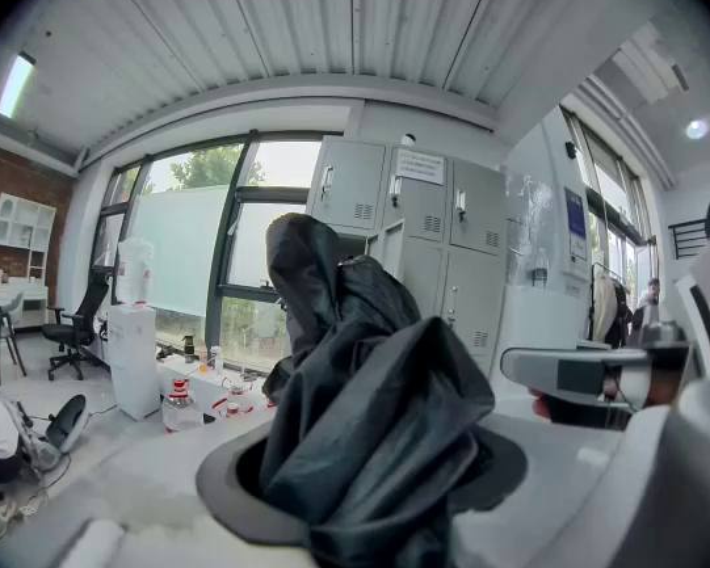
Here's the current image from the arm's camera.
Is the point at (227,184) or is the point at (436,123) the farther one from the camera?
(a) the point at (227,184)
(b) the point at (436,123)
a
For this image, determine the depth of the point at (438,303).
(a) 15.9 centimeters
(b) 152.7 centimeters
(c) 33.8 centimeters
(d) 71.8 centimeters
d
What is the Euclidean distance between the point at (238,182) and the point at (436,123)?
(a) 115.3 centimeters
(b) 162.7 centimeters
b
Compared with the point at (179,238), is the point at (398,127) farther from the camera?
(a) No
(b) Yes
a
